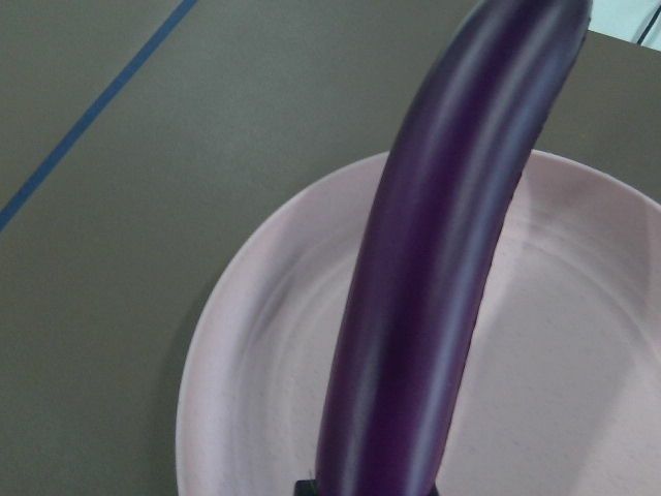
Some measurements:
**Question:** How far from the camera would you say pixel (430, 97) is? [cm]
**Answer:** 8.7 cm

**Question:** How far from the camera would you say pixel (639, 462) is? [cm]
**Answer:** 18.4 cm

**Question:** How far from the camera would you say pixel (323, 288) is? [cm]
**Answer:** 23.0 cm

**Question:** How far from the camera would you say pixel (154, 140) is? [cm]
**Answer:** 29.1 cm

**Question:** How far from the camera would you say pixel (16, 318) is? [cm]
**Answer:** 25.8 cm

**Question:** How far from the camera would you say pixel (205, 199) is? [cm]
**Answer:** 26.9 cm

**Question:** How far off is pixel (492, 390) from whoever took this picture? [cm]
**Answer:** 20.4 cm

